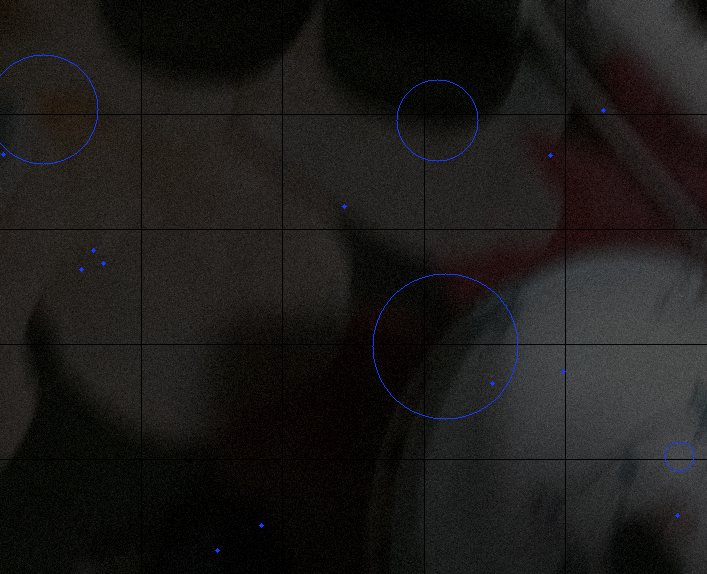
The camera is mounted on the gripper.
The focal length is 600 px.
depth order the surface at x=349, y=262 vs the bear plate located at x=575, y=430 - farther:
The surface at x=349, y=262
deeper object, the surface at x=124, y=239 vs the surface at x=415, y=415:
The surface at x=124, y=239
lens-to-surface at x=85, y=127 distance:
21.6 cm
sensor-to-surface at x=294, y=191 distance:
22.5 cm
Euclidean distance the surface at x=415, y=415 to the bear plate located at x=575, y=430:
6.4 cm
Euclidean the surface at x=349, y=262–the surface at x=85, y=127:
12.0 cm
